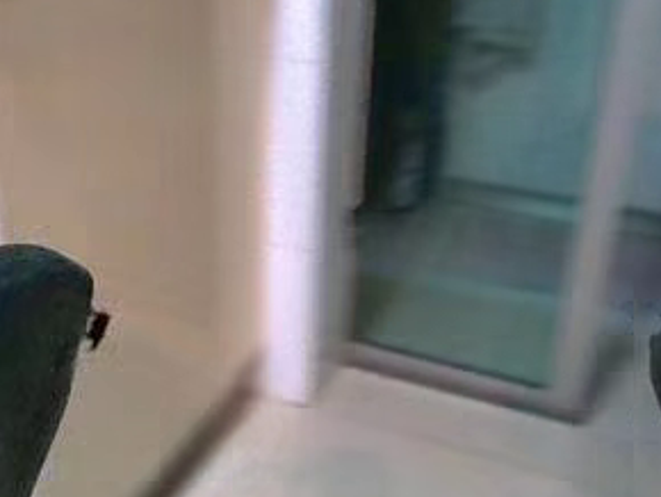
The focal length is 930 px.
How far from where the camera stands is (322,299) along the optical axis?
1.327 metres

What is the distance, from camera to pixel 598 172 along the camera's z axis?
120.0cm

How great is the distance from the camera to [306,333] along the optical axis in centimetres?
132.3

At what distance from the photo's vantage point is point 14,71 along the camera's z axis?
785 mm

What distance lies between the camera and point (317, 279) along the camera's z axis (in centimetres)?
129.4

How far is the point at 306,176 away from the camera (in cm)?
122.6

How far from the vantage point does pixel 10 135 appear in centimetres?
79.7

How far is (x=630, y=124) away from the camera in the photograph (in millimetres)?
1165

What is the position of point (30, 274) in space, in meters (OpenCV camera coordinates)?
(-0.029, 0.003, 0.088)

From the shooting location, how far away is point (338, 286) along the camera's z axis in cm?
136.7
